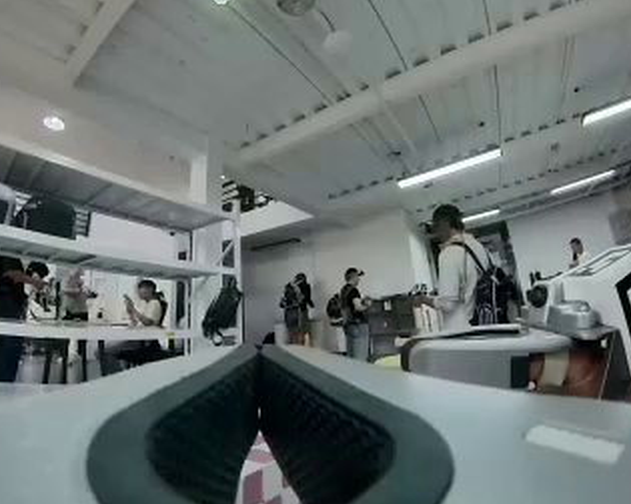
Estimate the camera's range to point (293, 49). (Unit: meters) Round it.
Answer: About 1.97m.
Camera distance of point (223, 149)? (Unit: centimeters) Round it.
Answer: Its depth is about 302cm.
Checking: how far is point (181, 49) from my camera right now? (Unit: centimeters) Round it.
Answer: Roughly 177cm from the viewpoint.
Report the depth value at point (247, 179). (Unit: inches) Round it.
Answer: Somewhere near 136in.
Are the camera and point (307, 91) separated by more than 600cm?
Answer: no
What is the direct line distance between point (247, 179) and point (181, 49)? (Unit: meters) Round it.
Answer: Best guess: 1.80m.
